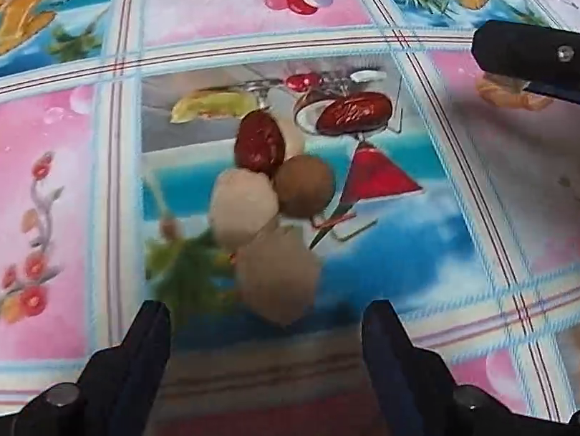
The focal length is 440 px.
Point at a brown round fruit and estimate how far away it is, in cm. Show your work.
Pixel: (305, 188)
Edges: (304, 153), (304, 219)
Apparent size = 219 - 153 = 66 px
Actual size ≈ 2.3 cm
Distance = focal length × actual size / apparent size = 440 × 2.3 / 66 = 15.3 cm
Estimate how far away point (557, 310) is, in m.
0.140
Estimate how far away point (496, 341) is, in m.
0.135
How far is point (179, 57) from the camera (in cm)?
20.4
